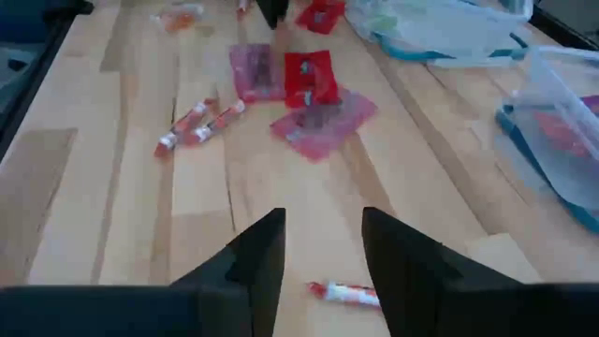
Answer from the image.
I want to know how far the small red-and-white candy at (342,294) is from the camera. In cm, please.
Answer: 20.1 cm.
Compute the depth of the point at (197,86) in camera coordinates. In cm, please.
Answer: 33.7 cm.
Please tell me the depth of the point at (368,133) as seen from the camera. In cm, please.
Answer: 31.1 cm.
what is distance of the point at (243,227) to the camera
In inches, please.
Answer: 9.2 in.
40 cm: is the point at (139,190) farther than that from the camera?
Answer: No.
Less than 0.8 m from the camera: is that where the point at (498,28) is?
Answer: Yes.
